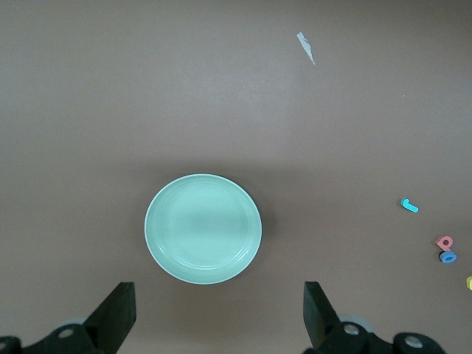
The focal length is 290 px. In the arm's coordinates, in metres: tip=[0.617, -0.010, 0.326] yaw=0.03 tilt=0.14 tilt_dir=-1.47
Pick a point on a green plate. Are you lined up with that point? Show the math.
Green plate: at (203, 225)
Going straight down, the gripper lands at: (230, 172)
Error right in the picture ≈ -0.049 m
Error up in the picture ≈ -0.092 m
Picture right, in the arm's axes = (cos(yaw), sin(yaw)) = (cos(0.03), sin(0.03)) = (1.000, 0.030)
Picture up, in the arm's axes = (-sin(yaw), cos(yaw)) = (-0.030, 1.000)
Move = error right × picture right + error up × picture up = -0.049 × (1.000, 0.030) + (-0.092) × (-0.030, 1.000) = (-0.046, -0.093) m
New position = tip + move = (0.617, -0.010) + (-0.046, -0.093) = (0.571, -0.103) m
Length of the move = √((-0.046)² + (-0.093)²) = 0.104 m
Lined up (within 0.02 m)? 0.104 ≥ 0.02, so no
